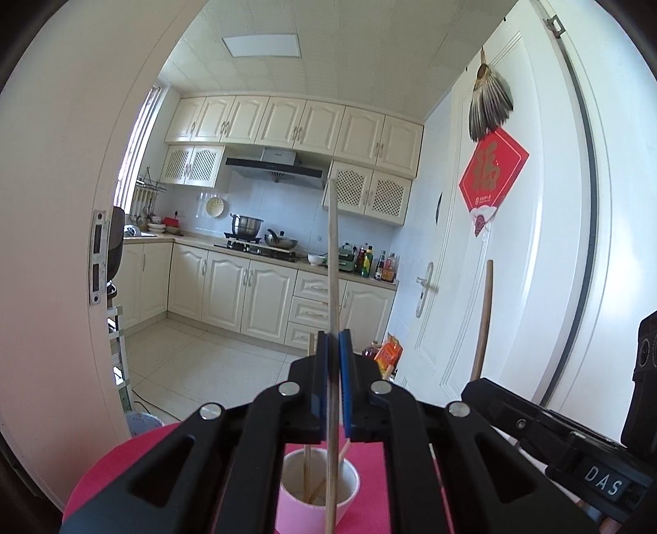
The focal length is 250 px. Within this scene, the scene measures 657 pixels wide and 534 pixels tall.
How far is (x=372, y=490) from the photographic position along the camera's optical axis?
0.839ft

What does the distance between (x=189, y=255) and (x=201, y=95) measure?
1767 millimetres

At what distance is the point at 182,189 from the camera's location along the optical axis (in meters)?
2.440

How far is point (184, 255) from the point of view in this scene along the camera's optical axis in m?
2.044

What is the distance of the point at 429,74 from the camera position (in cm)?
125.3

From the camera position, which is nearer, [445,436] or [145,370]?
[445,436]

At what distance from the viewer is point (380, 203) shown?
7.272 feet

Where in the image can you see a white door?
(513,247)

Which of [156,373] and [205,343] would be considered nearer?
[156,373]

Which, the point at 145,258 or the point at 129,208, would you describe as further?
the point at 129,208

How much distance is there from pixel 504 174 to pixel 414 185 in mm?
1659

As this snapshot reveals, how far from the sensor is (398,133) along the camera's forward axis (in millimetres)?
2016

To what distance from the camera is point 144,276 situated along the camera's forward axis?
1.673 m

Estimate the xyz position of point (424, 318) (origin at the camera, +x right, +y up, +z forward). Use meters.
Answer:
(0.400, -0.179, 1.008)

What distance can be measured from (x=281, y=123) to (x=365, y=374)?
96.84 inches

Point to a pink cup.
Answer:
(318,493)

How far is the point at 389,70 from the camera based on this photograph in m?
1.353

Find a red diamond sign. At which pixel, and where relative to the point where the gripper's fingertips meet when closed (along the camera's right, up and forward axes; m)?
(493, 173), offset (0.502, 0.351, 0.482)

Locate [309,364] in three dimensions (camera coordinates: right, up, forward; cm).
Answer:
(-0.8, -3.5, 9.6)

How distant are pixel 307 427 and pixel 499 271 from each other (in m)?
0.657
